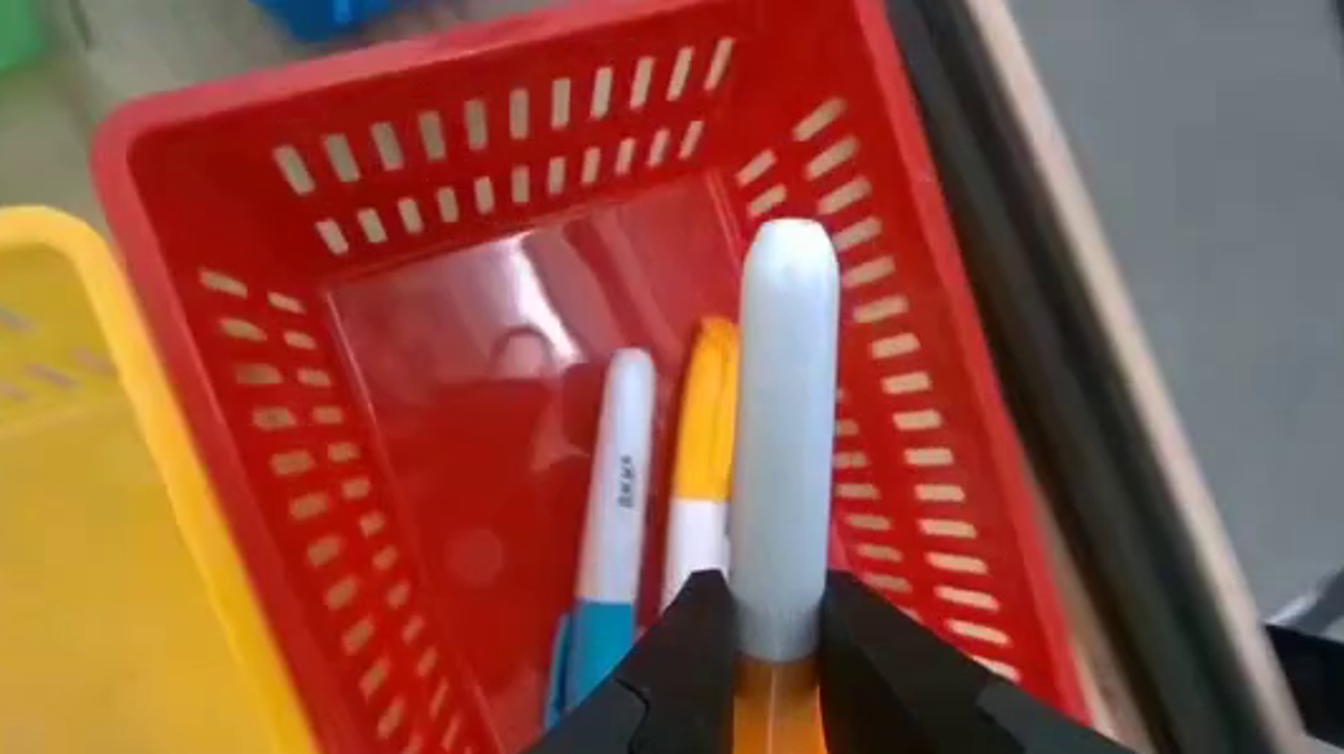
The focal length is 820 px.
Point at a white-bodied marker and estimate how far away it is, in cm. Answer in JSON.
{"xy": [780, 407], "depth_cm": 9.9}
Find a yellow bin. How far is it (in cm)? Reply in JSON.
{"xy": [36, 556], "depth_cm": 14.7}
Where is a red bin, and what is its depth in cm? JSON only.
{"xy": [417, 177], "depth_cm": 13.7}
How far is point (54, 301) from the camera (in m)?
0.11
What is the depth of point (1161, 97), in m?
1.12
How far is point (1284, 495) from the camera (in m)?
1.18
